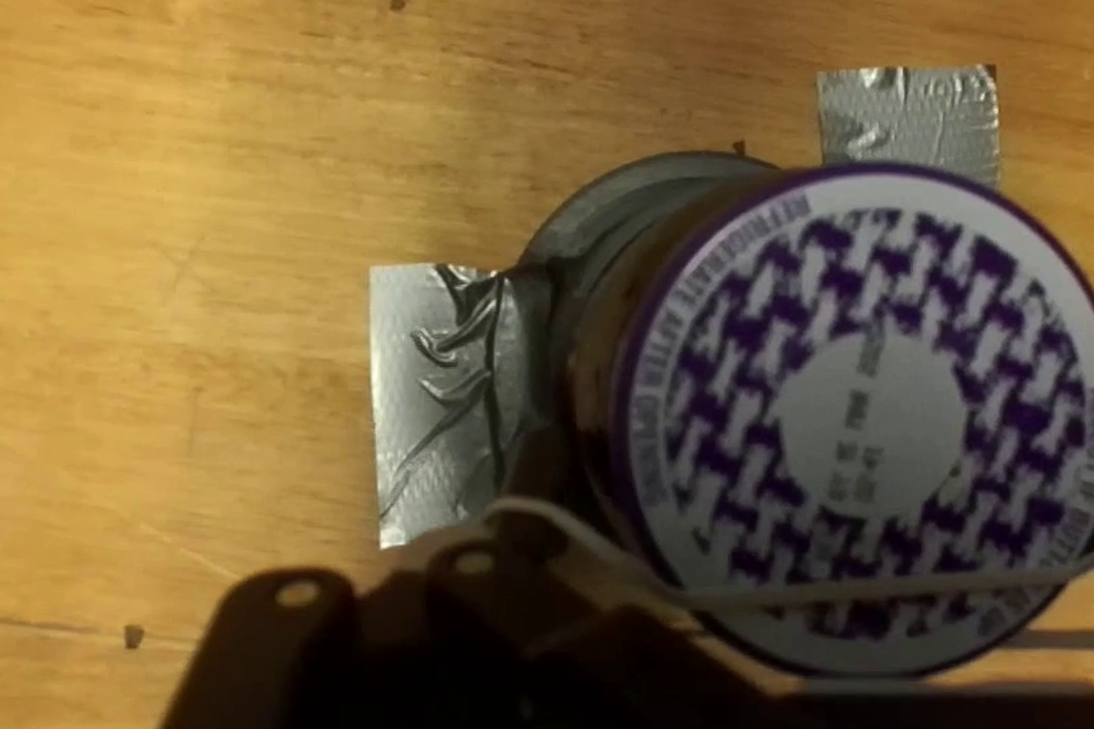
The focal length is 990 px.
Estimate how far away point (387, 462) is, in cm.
24.0
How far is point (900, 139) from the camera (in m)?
0.251
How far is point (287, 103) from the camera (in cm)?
23.6
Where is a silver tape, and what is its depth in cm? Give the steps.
Location: (914, 115)
Edges: (821, 128), (999, 128)
Apparent size = 999 - 821 = 178 px
Real size: about 4.7 cm
Distance = focal length * real size / apparent size = 990 * 4.7 / 178 = 26.1 cm
